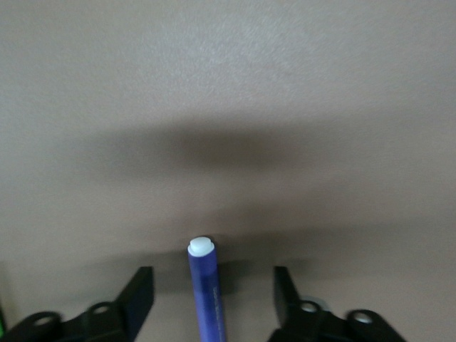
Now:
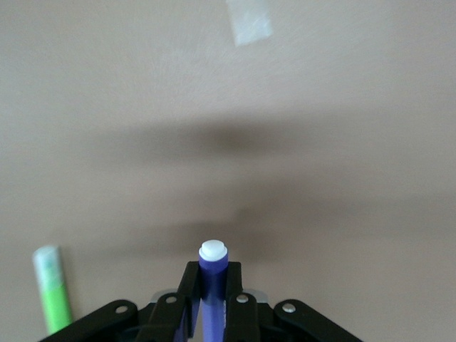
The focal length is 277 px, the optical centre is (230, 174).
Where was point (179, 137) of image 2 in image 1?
[146, 94]
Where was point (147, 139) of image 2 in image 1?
[102, 98]
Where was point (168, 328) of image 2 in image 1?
on the gripper
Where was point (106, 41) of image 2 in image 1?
out of view
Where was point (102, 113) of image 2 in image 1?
[34, 62]
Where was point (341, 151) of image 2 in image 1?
[383, 104]
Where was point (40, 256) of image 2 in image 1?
out of view
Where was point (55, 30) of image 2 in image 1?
out of view
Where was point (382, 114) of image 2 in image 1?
[444, 44]
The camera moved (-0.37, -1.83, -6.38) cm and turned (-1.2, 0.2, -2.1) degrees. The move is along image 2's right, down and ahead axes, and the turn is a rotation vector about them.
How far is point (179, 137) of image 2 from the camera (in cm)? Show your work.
Same point in image 1: (146, 94)
Lens distortion: small
With the camera's turn undone = (146, 94) rotated by (1.2, -0.2, 2.1) degrees = (148, 85)
Parallax in y = 85 - 137 = -52 px
Pixels from centre = 85 - 174 = -89 px
Depth = (focal length * move down - pixels from centre * move ahead) / parallax = (277 * (-1.83) - (-89) * (-6.38)) / (-52) = (-506.91 - 567.82) / (-52) = -1074.73 / (-52) = 20.7 cm
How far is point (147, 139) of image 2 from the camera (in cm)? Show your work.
Same point in image 1: (102, 98)
Lens distortion: small
With the camera's turn undone = (102, 98) rotated by (1.2, -0.2, 2.1) degrees = (103, 87)
Parallax in y = 87 - 139 = -52 px
Pixels from centre = 87 - 174 = -87 px
Depth = (focal length * move down - pixels from centre * move ahead) / parallax = (277 * (-1.83) - (-87) * (-6.38)) / (-52) = (-506.91 - 555.06) / (-52) = -1061.97 / (-52) = 20.4 cm
